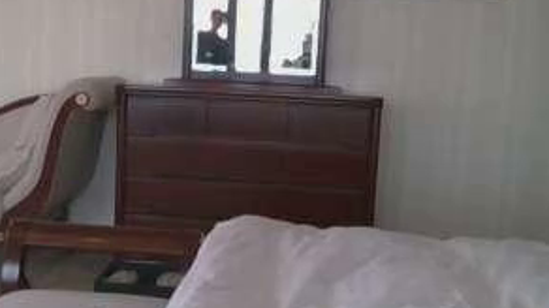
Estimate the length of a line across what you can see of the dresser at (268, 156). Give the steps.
Real size ≈ 111.8 cm
Opposite edges: (119, 152), (377, 160)
Apparent size = √((377 − 119)² + (160 − 152)²) = 258 px
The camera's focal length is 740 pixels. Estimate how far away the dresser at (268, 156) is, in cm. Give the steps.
Depth = focal length × real size ÷ apparent size = 740 × 111.8 ÷ 258 = 320.7 cm
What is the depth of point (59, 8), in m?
3.65
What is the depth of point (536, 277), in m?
1.40
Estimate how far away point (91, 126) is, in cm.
331.3
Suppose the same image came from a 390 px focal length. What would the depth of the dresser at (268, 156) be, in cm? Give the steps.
Depth = focal length × real size ÷ apparent size = 390 × 111.8 ÷ 258 = 169.0 cm
